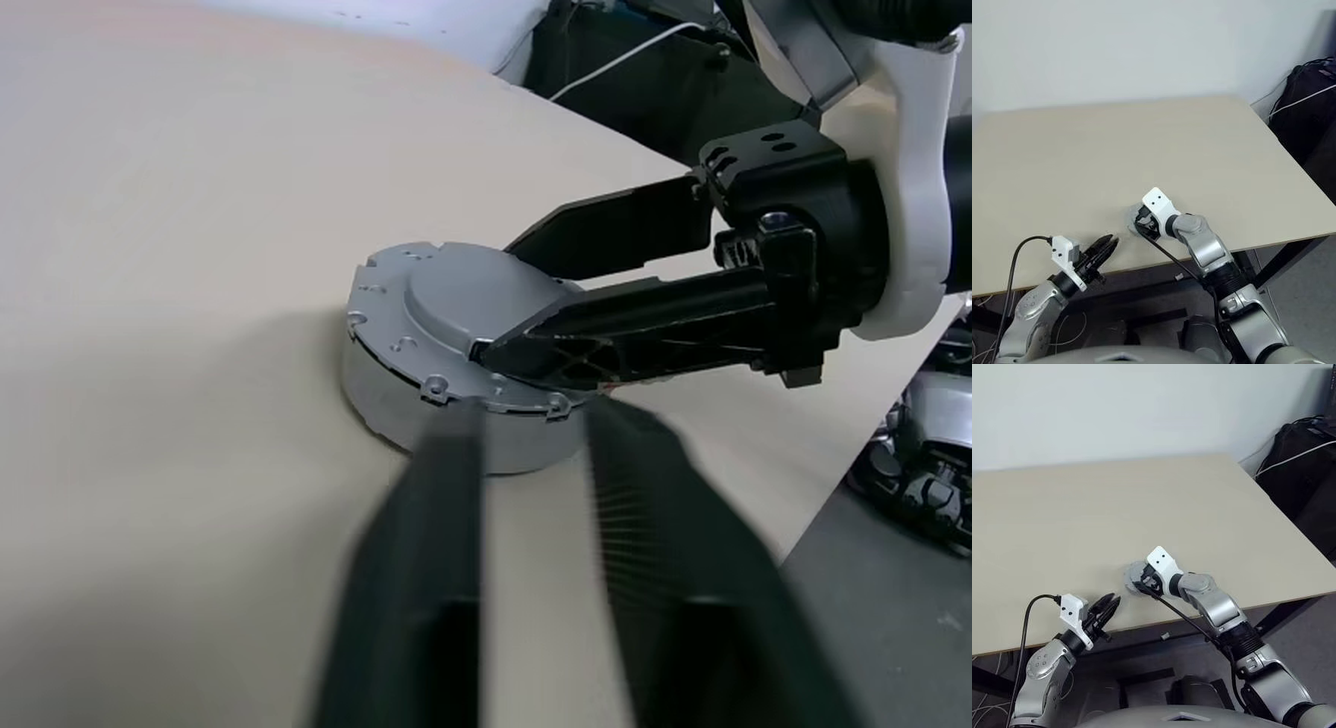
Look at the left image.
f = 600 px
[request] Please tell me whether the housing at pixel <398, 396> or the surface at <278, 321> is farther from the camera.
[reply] surface at <278, 321>
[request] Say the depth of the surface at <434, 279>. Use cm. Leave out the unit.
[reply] 19.1
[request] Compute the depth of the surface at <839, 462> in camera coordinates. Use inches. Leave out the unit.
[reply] 9.6
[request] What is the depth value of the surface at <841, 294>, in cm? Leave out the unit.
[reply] 14.5
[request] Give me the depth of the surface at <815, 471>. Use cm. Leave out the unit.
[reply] 23.4
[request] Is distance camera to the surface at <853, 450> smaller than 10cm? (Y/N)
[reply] N
